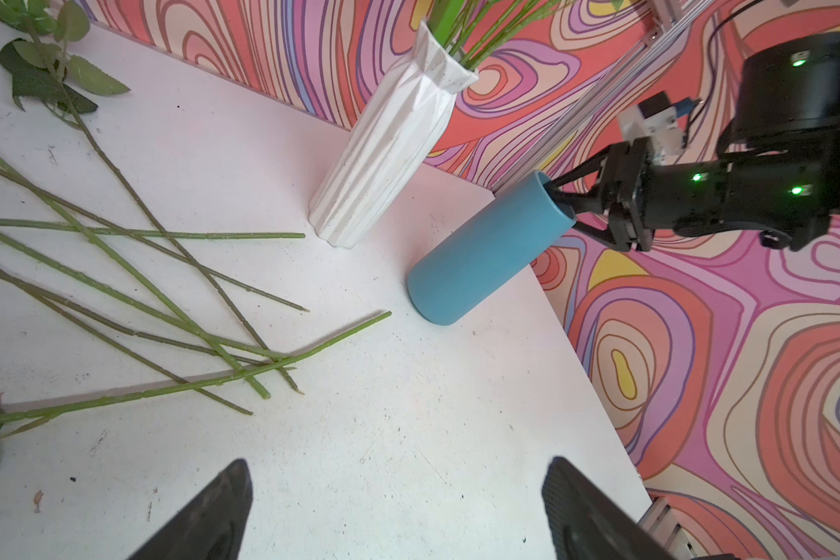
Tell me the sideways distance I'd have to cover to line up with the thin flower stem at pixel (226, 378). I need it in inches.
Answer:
5.5 inches to the left
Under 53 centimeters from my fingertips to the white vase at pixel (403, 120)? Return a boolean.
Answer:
true
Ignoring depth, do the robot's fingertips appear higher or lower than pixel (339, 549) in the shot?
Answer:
higher
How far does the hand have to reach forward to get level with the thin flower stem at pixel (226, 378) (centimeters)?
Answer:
about 14.9 centimeters
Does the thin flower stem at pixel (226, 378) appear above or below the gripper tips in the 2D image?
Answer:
above
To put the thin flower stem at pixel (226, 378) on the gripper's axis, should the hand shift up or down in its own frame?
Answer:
down
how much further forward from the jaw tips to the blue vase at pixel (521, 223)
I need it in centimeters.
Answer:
about 28.9 centimeters
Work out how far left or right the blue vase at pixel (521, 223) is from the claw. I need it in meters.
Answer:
0.136 meters to the right
